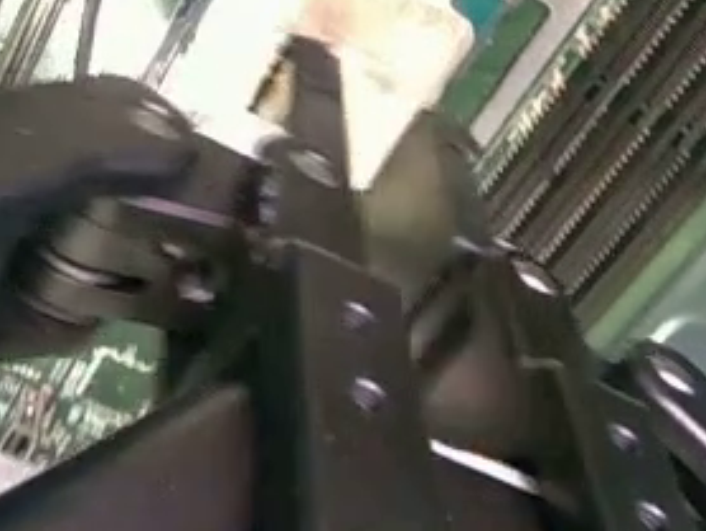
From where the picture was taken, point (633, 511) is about 8.8 centimetres away.
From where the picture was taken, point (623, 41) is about 18.4 centimetres away.
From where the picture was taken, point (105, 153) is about 10.0 centimetres away.
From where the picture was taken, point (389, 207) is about 14.7 centimetres away.
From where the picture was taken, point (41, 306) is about 10.2 centimetres away.
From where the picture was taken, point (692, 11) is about 18.1 centimetres away.
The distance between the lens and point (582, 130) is 19.4 centimetres.
